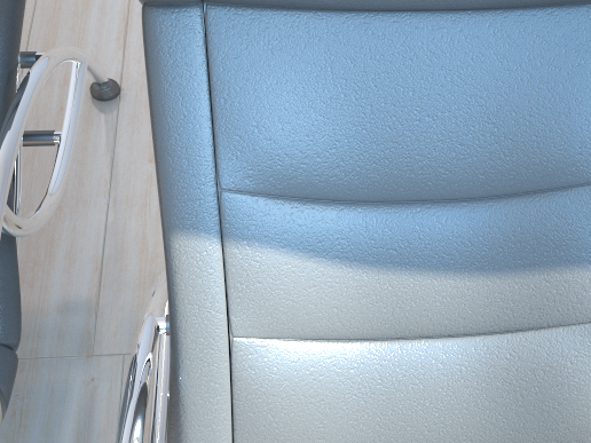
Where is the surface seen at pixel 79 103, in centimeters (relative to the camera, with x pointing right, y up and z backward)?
(-45, 25, -214)

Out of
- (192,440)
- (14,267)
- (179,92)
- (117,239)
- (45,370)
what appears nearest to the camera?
(179,92)

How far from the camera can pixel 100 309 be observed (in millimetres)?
2178

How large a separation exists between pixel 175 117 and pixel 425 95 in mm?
329

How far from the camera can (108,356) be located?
2.11 meters

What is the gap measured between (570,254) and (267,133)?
442mm

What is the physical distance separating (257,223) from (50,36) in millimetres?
1586

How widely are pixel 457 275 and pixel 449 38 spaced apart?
32 centimetres

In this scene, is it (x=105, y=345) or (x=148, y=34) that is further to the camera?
(x=105, y=345)

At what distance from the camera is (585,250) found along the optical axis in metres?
1.36

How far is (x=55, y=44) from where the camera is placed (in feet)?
8.86

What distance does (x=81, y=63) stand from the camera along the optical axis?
86.9 inches

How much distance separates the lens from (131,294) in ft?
7.22

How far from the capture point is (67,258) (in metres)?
2.26

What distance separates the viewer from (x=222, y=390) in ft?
4.52

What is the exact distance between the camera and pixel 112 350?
6.94 feet

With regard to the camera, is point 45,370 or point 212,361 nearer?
point 212,361

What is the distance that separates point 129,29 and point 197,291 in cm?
156

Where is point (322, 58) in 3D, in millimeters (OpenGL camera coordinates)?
(35, 213, -1322)

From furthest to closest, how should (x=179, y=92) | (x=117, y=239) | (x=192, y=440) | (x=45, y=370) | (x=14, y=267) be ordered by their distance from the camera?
(x=117, y=239)
(x=45, y=370)
(x=14, y=267)
(x=192, y=440)
(x=179, y=92)

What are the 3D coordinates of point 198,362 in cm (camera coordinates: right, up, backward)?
(-13, -18, -136)

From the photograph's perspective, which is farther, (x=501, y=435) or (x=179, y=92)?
(x=501, y=435)

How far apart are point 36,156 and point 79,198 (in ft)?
0.58
